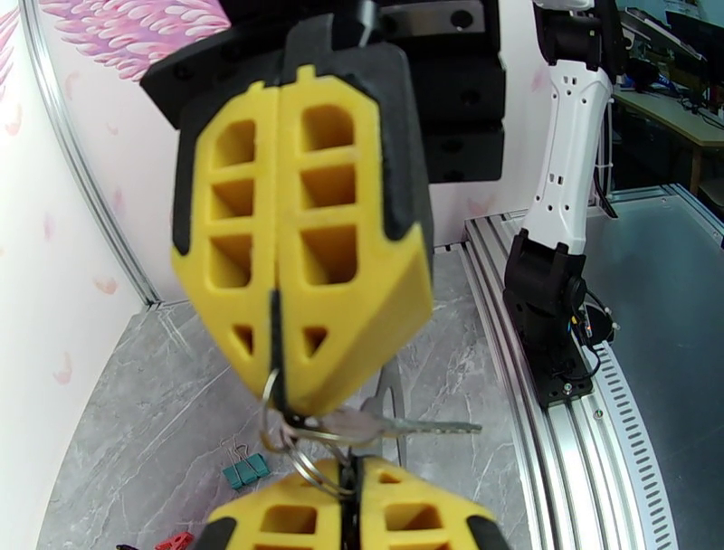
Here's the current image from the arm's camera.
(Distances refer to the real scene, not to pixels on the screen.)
Distance from point x=493, y=448 to point x=280, y=371? Tell me briefly. Looks like 35.8 cm.
Find the depth of point x=349, y=389. Tell me briefly. I'd say 7.1 cm.
Which is the far one, point x=493, y=448 or point x=71, y=327? Tell me briefly. I think point x=71, y=327.
